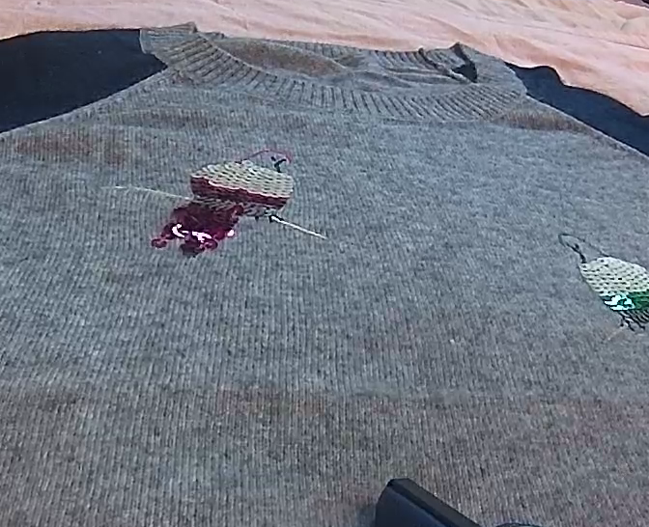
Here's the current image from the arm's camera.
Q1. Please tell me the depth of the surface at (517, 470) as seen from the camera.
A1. 6.3 inches

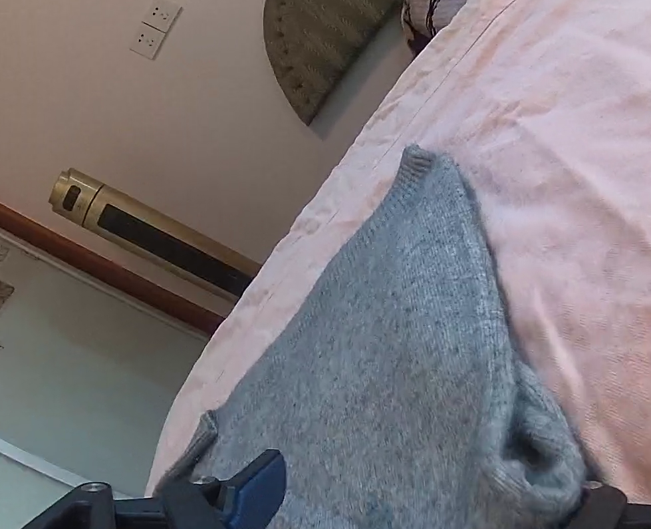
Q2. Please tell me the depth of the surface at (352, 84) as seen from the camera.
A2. 50.9 inches

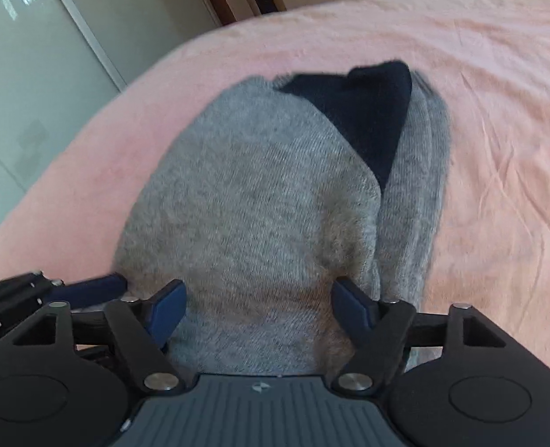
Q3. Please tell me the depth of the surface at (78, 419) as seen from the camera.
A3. 1.7 inches

